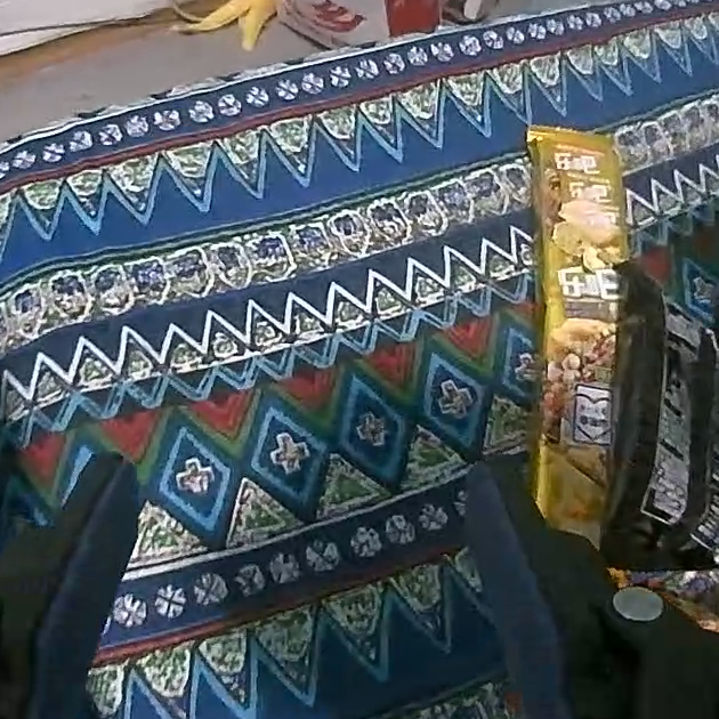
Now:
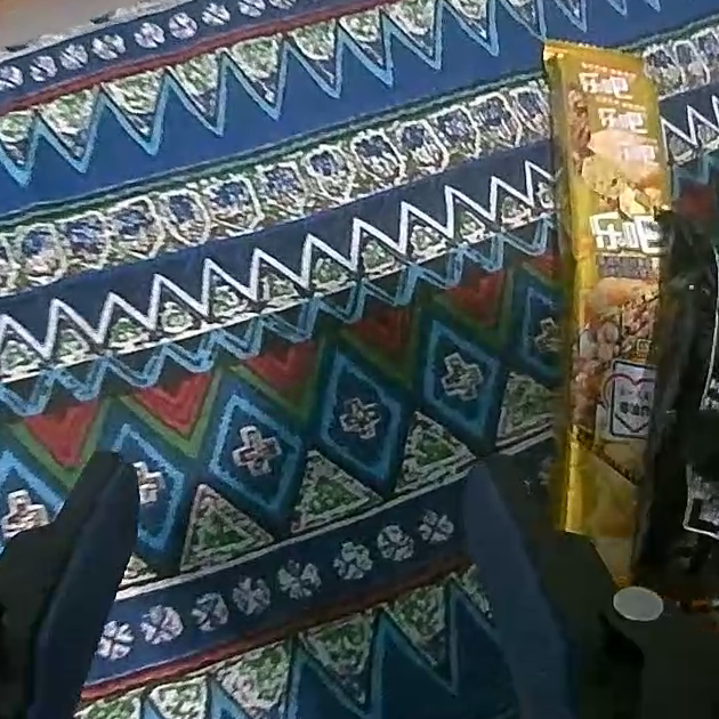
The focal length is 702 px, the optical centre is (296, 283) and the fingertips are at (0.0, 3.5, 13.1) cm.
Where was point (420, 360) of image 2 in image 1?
[421, 384]
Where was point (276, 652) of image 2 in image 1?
[303, 614]
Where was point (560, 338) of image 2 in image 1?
[535, 368]
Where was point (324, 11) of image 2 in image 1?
[347, 97]
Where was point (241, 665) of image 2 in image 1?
[274, 624]
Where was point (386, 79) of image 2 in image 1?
[397, 156]
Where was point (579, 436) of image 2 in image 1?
[546, 442]
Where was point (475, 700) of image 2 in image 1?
[466, 660]
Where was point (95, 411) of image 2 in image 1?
[158, 417]
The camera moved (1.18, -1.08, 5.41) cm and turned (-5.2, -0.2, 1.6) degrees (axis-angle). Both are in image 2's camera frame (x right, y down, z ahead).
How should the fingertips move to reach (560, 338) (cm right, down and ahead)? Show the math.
Match in image 1: (535, 368)
Lens distortion: small
Corrected for the turn = (535, 368) rotated by (5.2, 0.2, -1.6) degrees = (538, 297)
Parallax in y = 297 - 338 = -41 px
Pixels from centre = 297 - 283 = 14 px
Depth = (focal length × move down - pixels from centre × move ahead) / parallax = (702 × (-1.08) - 14 × 5.41) / (-41) = (-758.16 - 75.74) / (-41) = -833.9 / (-41) = 20.3 cm
Right of the camera ≈ 8.1 cm
Down from the camera ≈ 1.7 cm
Offset = (right, down, depth) - fingertips = (8.1, 1.7, 20.3) - (0.0, 3.5, 13.1) = (8.1, -1.8, 7.2) cm
Between the fingers? no
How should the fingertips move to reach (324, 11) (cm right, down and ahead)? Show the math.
Match in image 1: (347, 97)
Lens distortion: noticeable, but triangulation still works here
Corrected for the turn = (347, 97) rotated by (5.2, 0.2, -1.6) degrees = (345, 25)
Parallax in x = 345 - 324 = 21 px
Pixels from centre = 345 - 296 = 49 px
Depth = (focal length × move right - pixels from centre × move ahead) / parallax = (702 × 1.18 - 49 × 5.41) / 21 = (828.36 - 265.09) / 21 = 563.27 / 21 = 26.8 cm
Right of the camera ≈ 1.1 cm
Down from the camera ≈ -11.0 cm
Offset = (right, down, depth) - fingertips = (1.1, -11.0, 26.8) - (0.0, 3.5, 13.1) = (1.1, -14.5, 13.7) cm
Between the fingers? no
